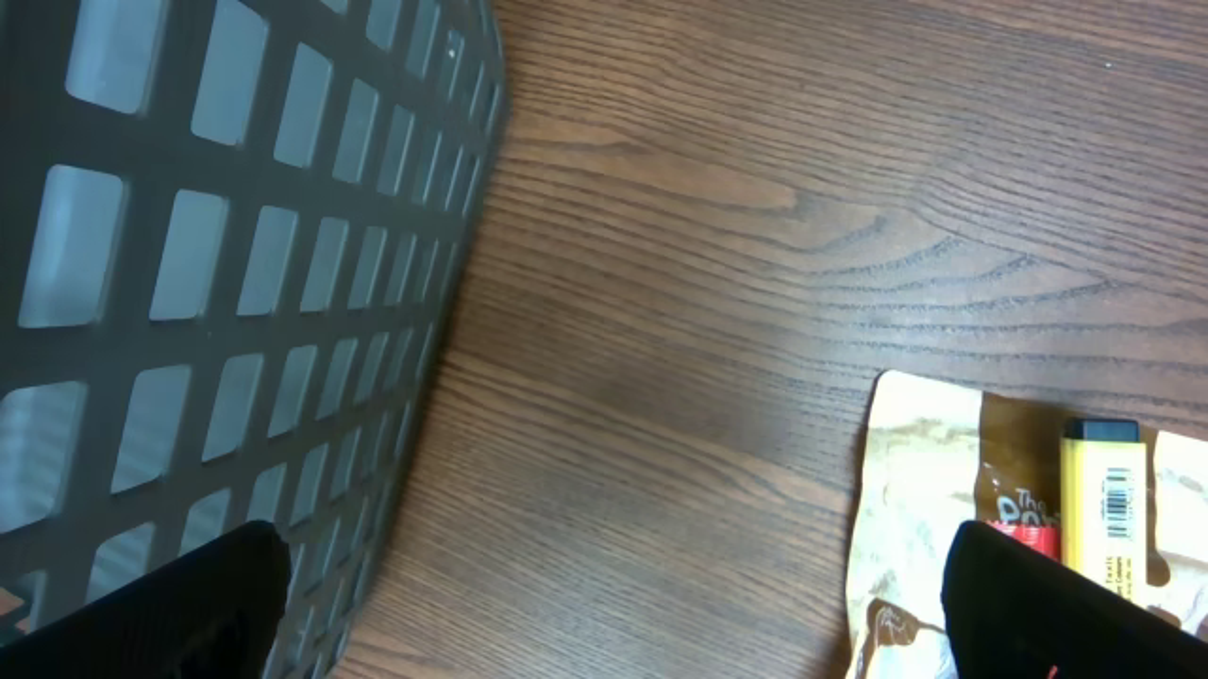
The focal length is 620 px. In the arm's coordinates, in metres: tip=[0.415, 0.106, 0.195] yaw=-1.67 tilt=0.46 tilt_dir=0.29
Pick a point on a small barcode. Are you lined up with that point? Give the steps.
Small barcode: at (1118, 481)
Where the gripper would land: (680, 399)
Gap right in the image ≈ 0.163 m
Gap up in the image ≈ -0.019 m
Image right, in the arm's axes = (cos(yaw), sin(yaw)) = (cos(-1.67), sin(-1.67)) = (-0.099, -0.995)
Image up, in the arm's axes = (-sin(yaw), cos(yaw)) = (0.995, -0.099)
Move = gap right · image right + gap up · image up = 0.163 · (-0.099, -0.995) + (-0.019) · (0.995, -0.099) = (-0.035, -0.160) m
Target = tip + move = (0.415, 0.106) + (-0.035, -0.160) = (0.380, -0.054) m
Distance to move = √((-0.035)² + (-0.160)²) = 0.164 m
Lined up (within 0.02 m)? 0.164 ≥ 0.02, so no
